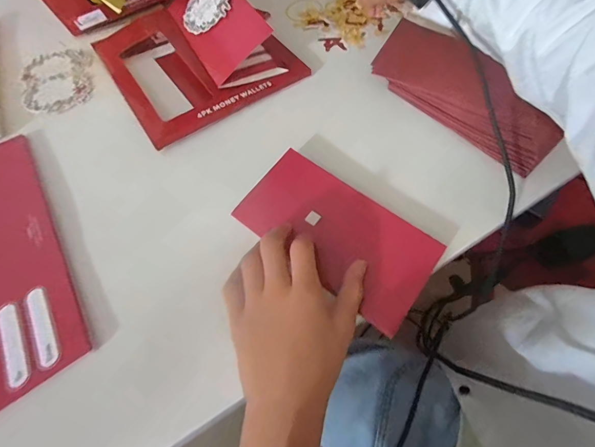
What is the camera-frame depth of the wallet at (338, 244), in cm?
29.3
